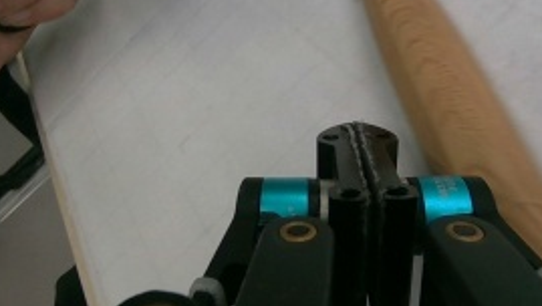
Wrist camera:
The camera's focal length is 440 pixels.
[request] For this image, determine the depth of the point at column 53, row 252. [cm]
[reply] About 114.3 cm from the camera.
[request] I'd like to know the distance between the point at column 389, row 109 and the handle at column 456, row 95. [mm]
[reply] I get 23 mm.
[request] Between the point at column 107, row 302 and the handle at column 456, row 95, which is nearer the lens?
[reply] Looks like the handle at column 456, row 95.
